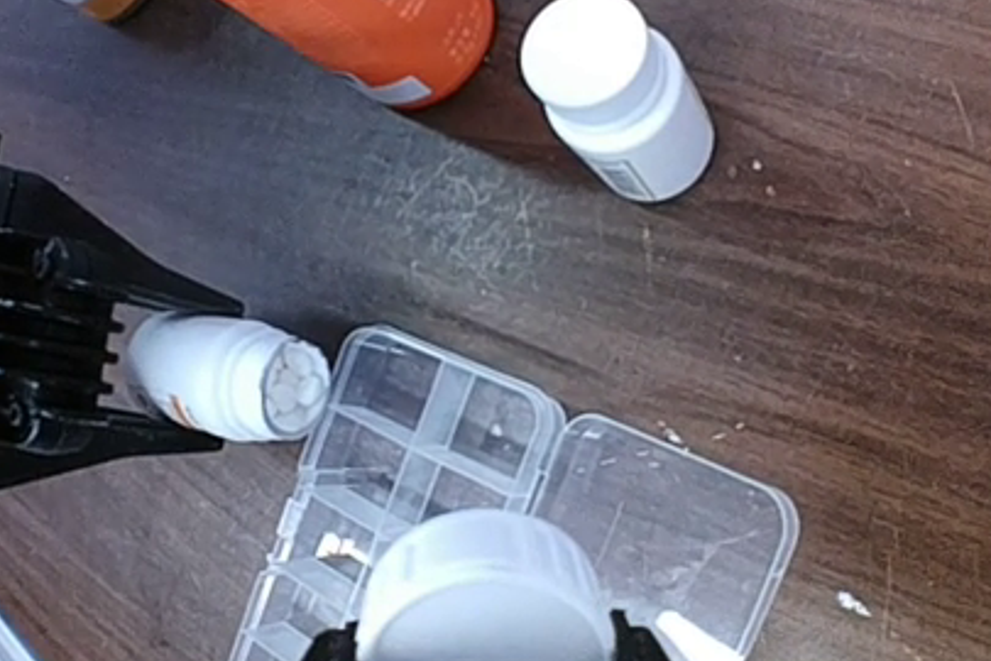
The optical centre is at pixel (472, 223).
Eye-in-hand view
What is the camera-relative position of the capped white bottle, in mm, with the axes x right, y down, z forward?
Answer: (31, -26, 168)
